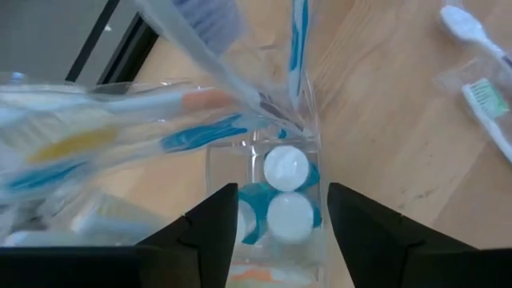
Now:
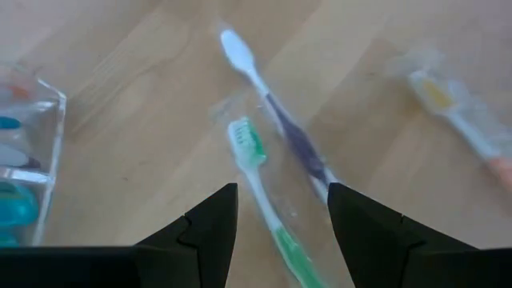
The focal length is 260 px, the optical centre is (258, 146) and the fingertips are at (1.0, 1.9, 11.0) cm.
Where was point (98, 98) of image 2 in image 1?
[331, 83]
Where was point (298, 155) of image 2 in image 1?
out of view
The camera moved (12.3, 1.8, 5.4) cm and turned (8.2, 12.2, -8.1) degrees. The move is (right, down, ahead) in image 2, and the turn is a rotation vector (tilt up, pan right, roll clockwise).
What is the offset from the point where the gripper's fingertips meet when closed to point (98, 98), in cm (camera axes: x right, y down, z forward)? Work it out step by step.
Same point in image 1: (331, 83)
Lens distortion: small
Corrected for the turn = (331, 83) rotated by (-8.2, -12.2, 8.1) degrees = (278, 129)
Parallax in x = 278 - 98 = 180 px
Pixels from centre = 278 - 258 = 20 px
Depth = (focal length * move right - pixels from centre * move ahead) / parallax = (260 * 12.3 - 20 * 5.4) / 180 = (3198 - 108) / 180 = 3090 / 180 = 17.2 cm
Right of the camera = (x - centre x) * depth / focal length = (98 - 258) * 17.2 / 260 = -10.6 cm
Down from the camera = (y - centre y) * depth / focal length = (98 - 146) * 17.2 / 260 = -3.2 cm
Offset = (right, down, depth) - fingertips = (-10.6, -3.2, 17.2) - (1.0, 1.9, 11.0) = (-11.6, -5.1, 6.2) cm
Between the fingers? no
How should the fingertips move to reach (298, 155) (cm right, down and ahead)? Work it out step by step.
Same point in image 1: out of view, so can't triangulate
Estimated depth ~ 14.8 cm
Right of the camera = (x - centre x) * depth / focal length = (298 - 258) * 14.8 / 260 = 2.3 cm
Down from the camera = (y - centre y) * depth / focal length = (155 - 146) * 14.8 / 260 = 0.5 cm
Offset = (right, down, depth) - fingertips = (2.3, 0.5, 14.8) - (1.0, 1.9, 11.0) = (1.3, -1.4, 3.8) cm
Between the fingers? no
